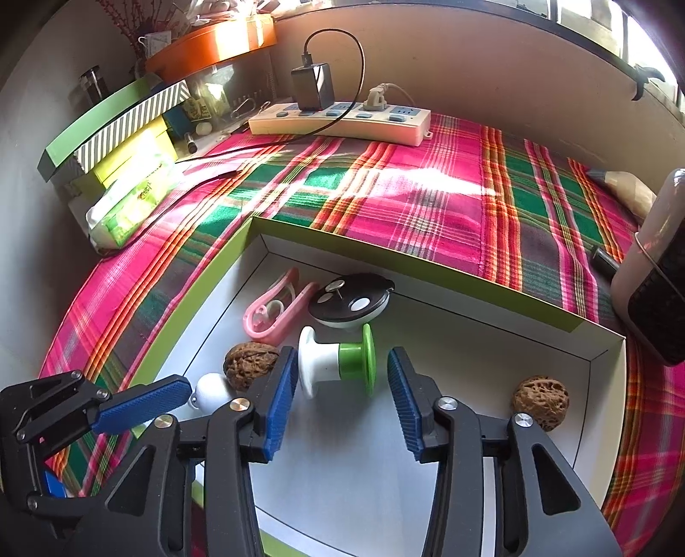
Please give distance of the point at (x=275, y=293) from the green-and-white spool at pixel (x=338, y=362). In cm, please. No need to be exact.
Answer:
Approx. 6 centimetres.
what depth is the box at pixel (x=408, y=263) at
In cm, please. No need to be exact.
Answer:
Approx. 13 centimetres.
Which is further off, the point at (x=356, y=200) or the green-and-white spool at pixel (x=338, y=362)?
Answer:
The point at (x=356, y=200).
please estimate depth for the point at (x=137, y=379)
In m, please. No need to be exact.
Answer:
Approx. 0.10 metres.
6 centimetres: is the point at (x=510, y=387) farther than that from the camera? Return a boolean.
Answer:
True
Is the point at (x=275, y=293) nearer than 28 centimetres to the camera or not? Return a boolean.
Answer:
True
